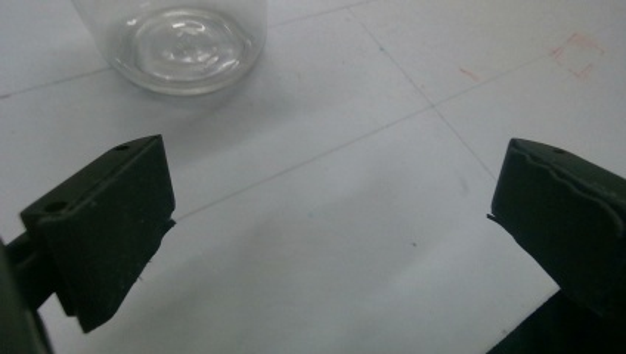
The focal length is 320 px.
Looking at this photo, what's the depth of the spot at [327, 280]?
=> 12.9 cm
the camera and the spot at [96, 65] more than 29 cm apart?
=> nope
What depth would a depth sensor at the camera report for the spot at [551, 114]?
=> 19.6 cm
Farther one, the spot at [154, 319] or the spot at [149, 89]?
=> the spot at [149, 89]
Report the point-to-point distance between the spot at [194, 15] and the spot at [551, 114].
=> 22.3 cm
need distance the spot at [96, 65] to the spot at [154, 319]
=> 13.0 cm
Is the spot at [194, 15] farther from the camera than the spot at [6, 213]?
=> yep
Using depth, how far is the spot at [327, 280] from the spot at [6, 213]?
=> 12.8 cm
